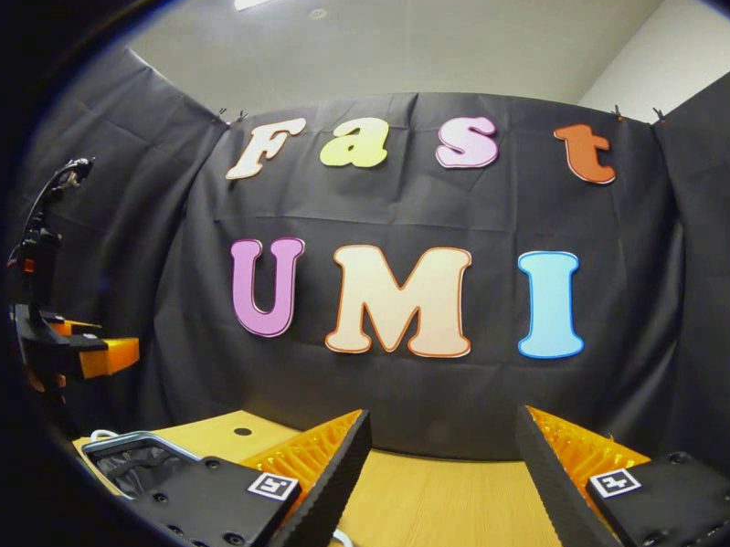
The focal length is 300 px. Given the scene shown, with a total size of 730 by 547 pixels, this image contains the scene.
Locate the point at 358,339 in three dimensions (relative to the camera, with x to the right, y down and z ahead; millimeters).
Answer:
(-21, 190, 745)

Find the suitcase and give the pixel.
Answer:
[126,463]

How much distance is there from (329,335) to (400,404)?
10.78 inches

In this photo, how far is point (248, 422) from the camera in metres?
0.773

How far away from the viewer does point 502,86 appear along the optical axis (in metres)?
1.840

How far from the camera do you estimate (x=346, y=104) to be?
102.7 centimetres

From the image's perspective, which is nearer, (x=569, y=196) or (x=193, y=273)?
(x=569, y=196)

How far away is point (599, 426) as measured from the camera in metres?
0.518

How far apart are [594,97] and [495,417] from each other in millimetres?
2505

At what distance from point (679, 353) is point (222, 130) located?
209.9cm

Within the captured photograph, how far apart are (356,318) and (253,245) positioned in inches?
16.98

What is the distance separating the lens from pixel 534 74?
1.560 metres

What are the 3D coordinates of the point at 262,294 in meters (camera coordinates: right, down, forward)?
(-0.314, 0.067, 0.854)

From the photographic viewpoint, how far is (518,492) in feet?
1.397

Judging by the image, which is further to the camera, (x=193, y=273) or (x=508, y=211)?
(x=193, y=273)

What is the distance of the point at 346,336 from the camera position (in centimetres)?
75.5

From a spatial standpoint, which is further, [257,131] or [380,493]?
[257,131]

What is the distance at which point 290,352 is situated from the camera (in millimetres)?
792
